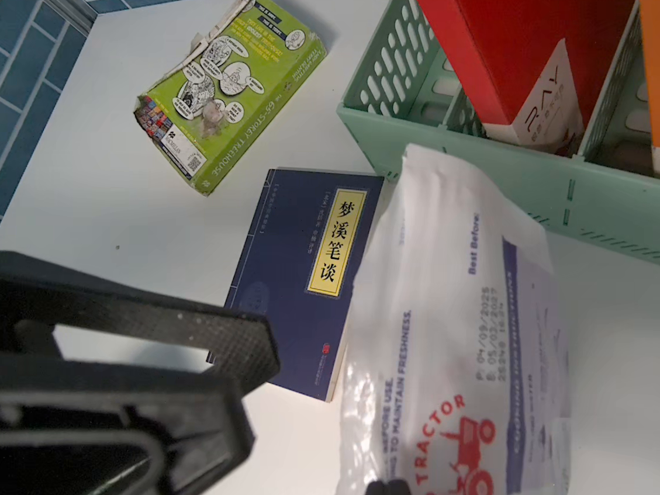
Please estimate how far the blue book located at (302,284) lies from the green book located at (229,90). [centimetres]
22.7cm
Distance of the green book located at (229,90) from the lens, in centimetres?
45.2cm
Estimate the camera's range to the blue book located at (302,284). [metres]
0.356m
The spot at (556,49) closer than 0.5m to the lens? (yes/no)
yes
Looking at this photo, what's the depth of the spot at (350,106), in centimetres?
29.9cm
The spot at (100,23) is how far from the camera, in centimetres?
72.5cm
